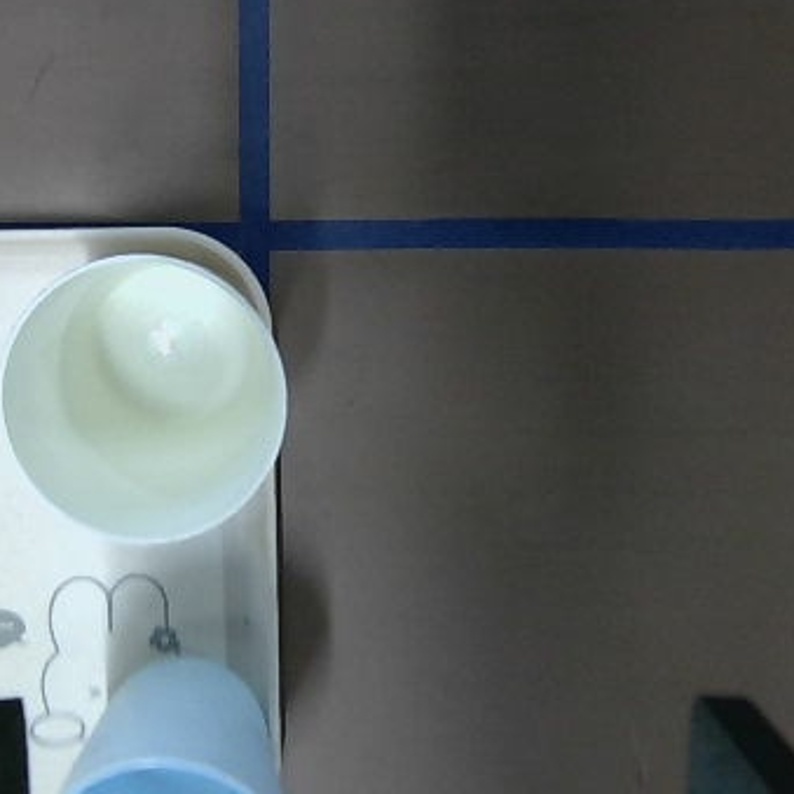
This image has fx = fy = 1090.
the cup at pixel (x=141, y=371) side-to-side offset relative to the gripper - 6.2cm left
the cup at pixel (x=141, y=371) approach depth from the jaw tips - 21.1cm
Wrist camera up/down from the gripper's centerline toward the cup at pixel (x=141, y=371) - up
